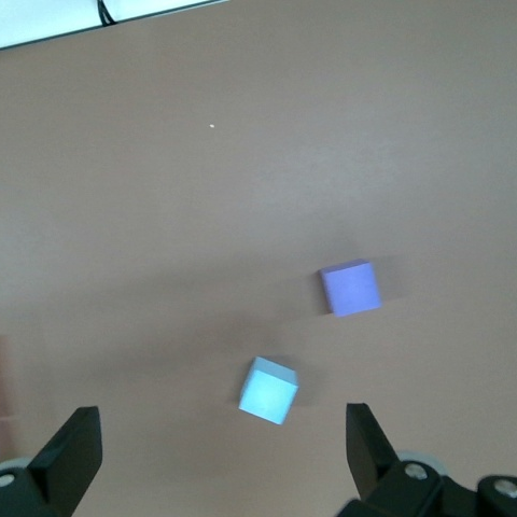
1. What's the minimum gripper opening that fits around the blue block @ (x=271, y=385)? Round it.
Approximately 7cm
